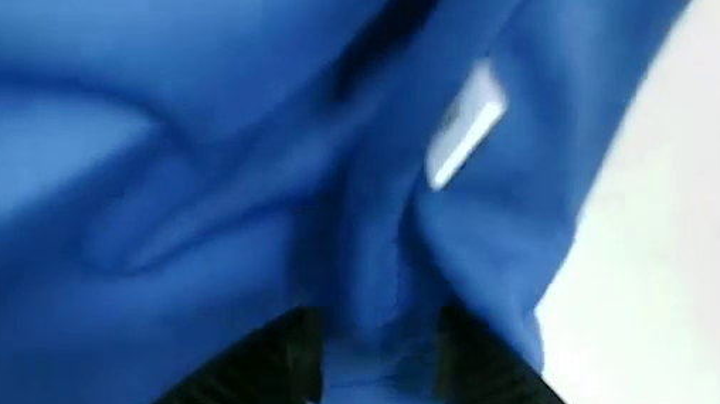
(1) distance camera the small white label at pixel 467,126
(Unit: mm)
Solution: 123 mm
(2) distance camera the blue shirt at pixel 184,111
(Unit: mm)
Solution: 116 mm
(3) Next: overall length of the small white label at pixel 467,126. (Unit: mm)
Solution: 24 mm
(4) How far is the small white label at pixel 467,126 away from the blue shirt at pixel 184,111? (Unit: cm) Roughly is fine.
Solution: 5 cm
